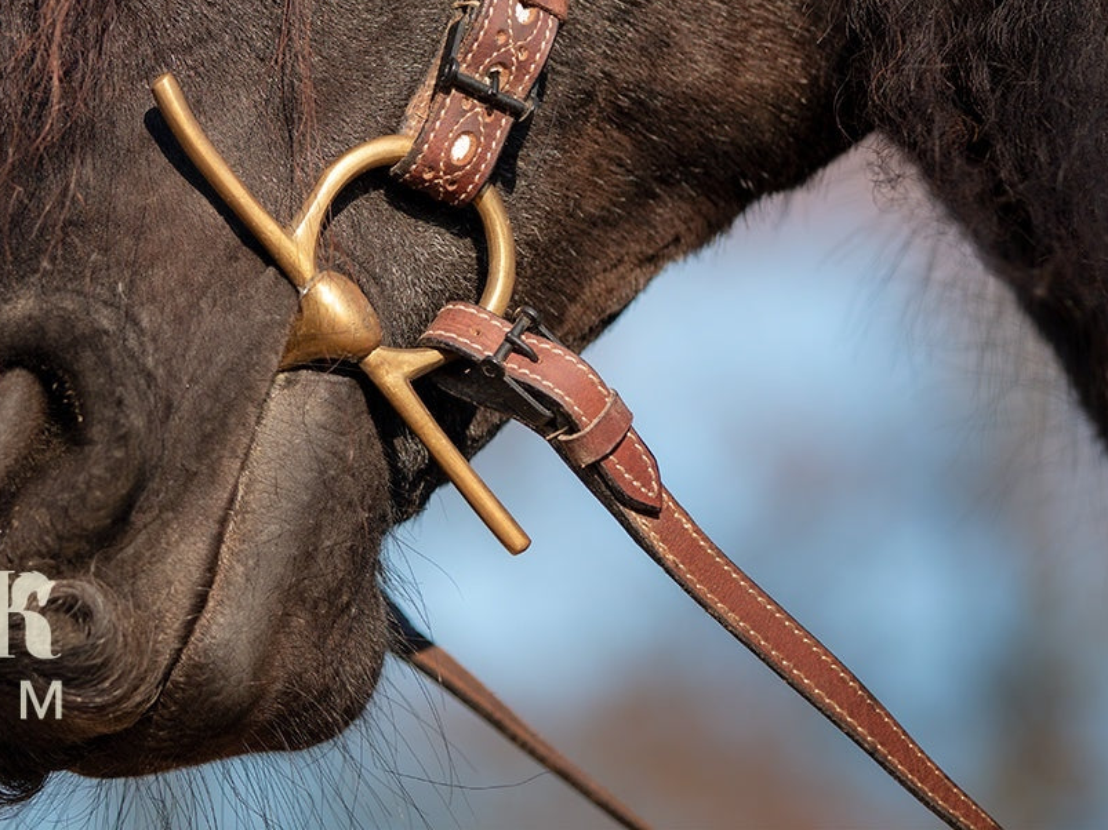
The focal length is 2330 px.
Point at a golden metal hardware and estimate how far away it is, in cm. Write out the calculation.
Location: (344, 301)
Edges: (169, 73), (526, 546)
Size in pixels = sqrt((526 - 169)**2 + (546 - 73)**2) = 593 px
Real size ~ 16.0 cm
Distance = focal length * real size / size in pixels = 2330 * 16.0 / 593 = 62.9 cm
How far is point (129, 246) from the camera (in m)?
0.612
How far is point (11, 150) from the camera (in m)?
0.608
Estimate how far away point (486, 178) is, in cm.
65.3
